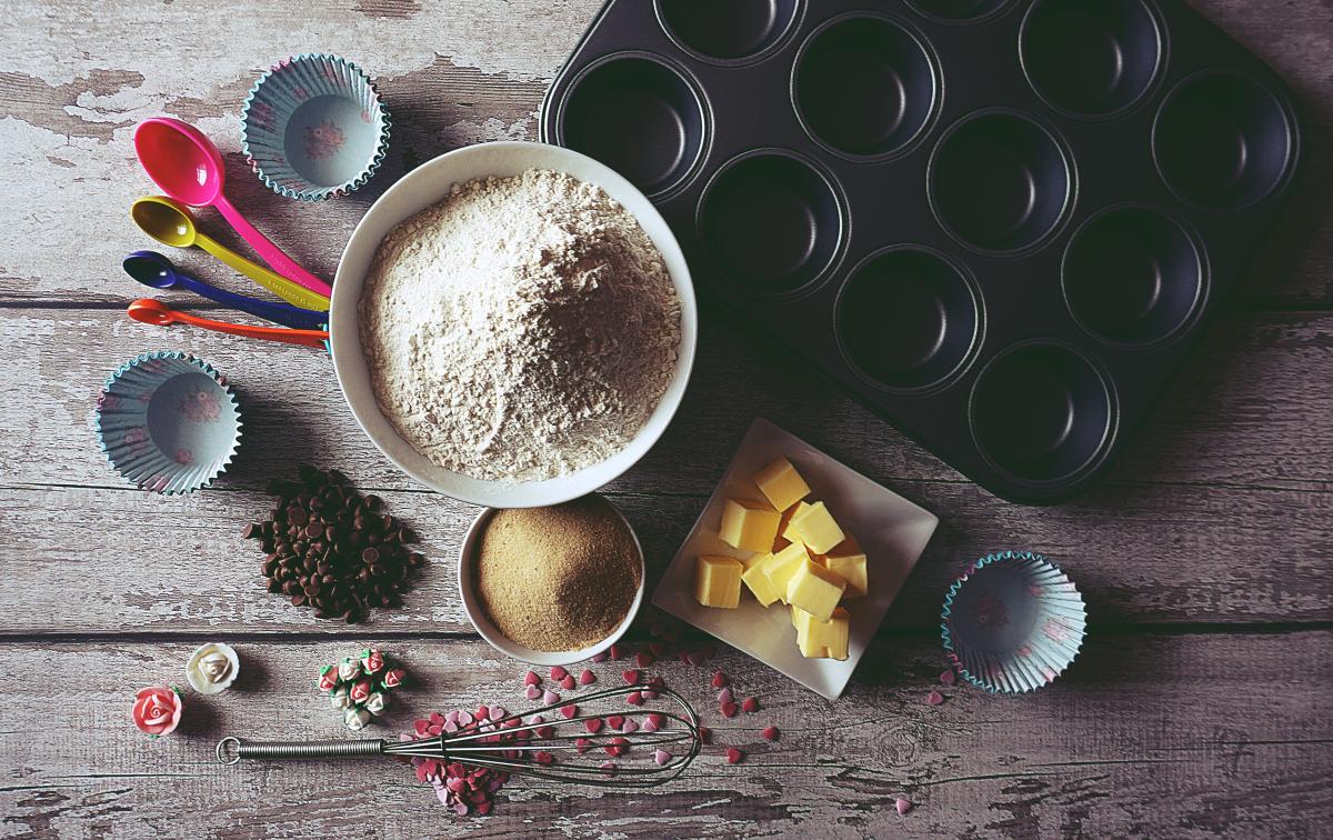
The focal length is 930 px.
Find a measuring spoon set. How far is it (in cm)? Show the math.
Position in the image: (179, 229)
Edges: (136, 131), (304, 345)
Apparent size = sqrt((304 - 136)^2 + (345 - 131)^2) = 272 px
True size ≈ 13.0 cm
Distance from the camera = focal length * true size / apparent size = 930 * 13.0 / 272 = 44.4 cm
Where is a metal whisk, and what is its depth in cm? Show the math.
Position in the image: (524, 748)
Edges: (220, 752), (700, 740)
Apparent size = sqrt((700 - 220)^2 + (752 - 740)^2) = 480 px
True size ≈ 24.3 cm
Distance from the camera = focal length * true size / apparent size = 930 * 24.3 / 480 = 47.1 cm
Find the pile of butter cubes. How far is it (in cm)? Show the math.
Position in the image: (788, 561)
Edges: (742, 500), (847, 645)
Apparent size = sqrt((847 - 742)^2 + (645 - 500)^2) = 179 px
True size ≈ 8.4 cm
Distance from the camera = focal length * true size / apparent size = 930 * 8.4 / 179 = 43.6 cm
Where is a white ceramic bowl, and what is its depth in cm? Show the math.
Position in the image: (431, 193)
Edges: (465, 148), (529, 506)
Apparent size = sqrt((529 - 465)^2 + (506 - 148)^2) = 364 px
True size ≈ 15.5 cm
Distance from the camera = focal length * true size / apparent size = 930 * 15.5 / 364 = 39.6 cm
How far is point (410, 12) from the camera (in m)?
0.46
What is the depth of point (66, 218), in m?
0.46
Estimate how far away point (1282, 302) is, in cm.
48.1
